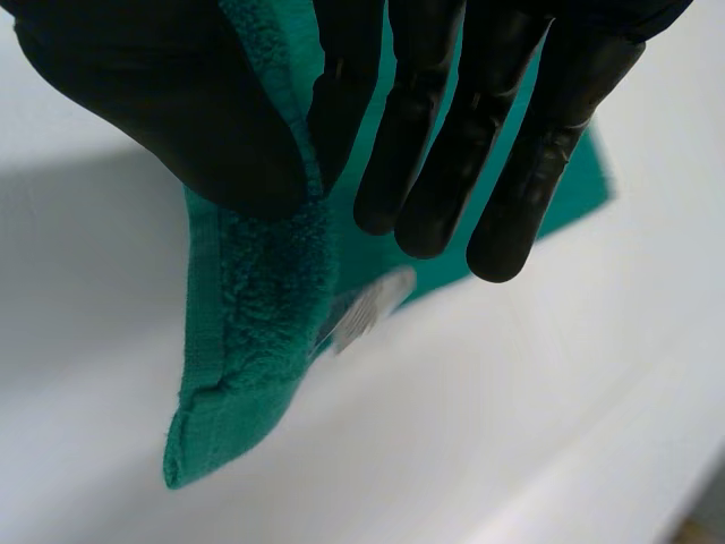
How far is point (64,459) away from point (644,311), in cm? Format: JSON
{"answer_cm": 47.0}
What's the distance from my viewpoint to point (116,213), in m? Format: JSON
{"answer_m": 0.217}
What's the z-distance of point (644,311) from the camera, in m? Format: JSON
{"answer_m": 0.426}
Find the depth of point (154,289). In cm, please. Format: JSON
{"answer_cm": 22.5}
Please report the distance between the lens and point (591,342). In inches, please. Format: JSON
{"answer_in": 15.2}
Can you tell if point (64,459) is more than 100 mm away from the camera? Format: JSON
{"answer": true}
